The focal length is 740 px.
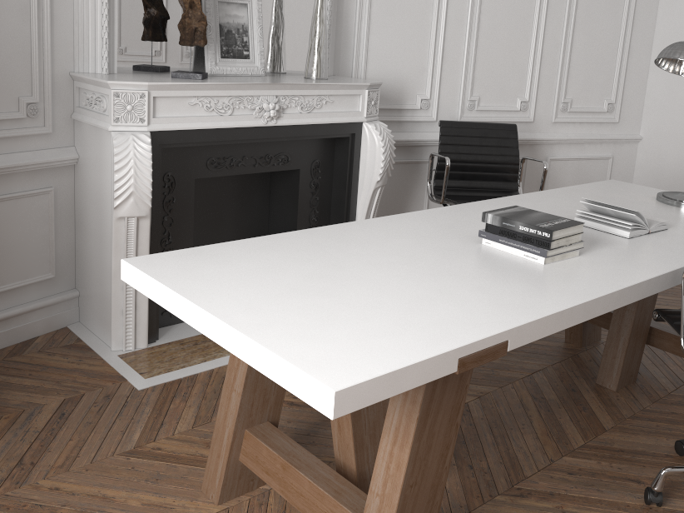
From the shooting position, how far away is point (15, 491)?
2266 millimetres

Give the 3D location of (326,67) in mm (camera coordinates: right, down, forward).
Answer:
(-79, -963, 3694)

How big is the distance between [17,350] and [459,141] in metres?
2.53

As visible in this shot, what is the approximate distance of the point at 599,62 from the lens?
4885 millimetres

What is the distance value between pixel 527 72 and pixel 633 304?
6.85 ft

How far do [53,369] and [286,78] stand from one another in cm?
170

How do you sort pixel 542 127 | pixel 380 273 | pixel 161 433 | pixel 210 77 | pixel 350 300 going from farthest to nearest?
pixel 542 127, pixel 210 77, pixel 161 433, pixel 380 273, pixel 350 300

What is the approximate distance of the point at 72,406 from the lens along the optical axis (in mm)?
2741

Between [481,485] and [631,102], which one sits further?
[631,102]

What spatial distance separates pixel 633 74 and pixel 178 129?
346 cm

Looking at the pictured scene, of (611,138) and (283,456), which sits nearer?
(283,456)

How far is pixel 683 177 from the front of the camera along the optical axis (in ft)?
16.6

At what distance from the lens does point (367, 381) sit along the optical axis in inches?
56.8

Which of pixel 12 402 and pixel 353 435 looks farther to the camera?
pixel 12 402

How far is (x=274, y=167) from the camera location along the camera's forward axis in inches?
142

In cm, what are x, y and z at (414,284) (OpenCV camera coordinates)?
(19, 7, 198)

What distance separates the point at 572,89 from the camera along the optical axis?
15.9ft

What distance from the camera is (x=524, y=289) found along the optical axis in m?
2.00

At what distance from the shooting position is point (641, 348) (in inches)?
126

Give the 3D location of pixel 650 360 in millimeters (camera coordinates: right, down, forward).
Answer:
(1428, 476, 3466)

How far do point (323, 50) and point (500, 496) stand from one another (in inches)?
89.1

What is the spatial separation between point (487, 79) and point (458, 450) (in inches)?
104

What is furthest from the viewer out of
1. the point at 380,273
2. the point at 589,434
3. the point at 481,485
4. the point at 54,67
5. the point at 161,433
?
the point at 54,67
